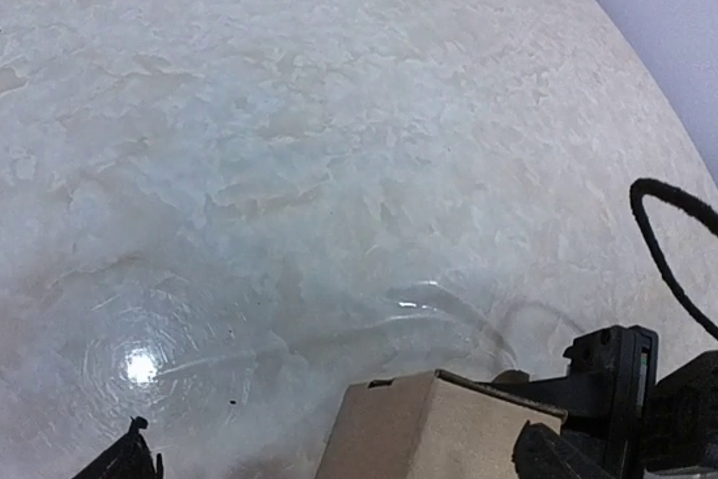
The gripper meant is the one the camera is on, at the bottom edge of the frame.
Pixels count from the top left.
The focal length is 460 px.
### Still short of the plain brown cardboard box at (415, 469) after the jaws advance 10 mm straight ahead?
yes

### In gripper terms, how much left/right and up/down until the tool tip points at the plain brown cardboard box? (Unit: millimetres)
right 26 mm / down 39 mm

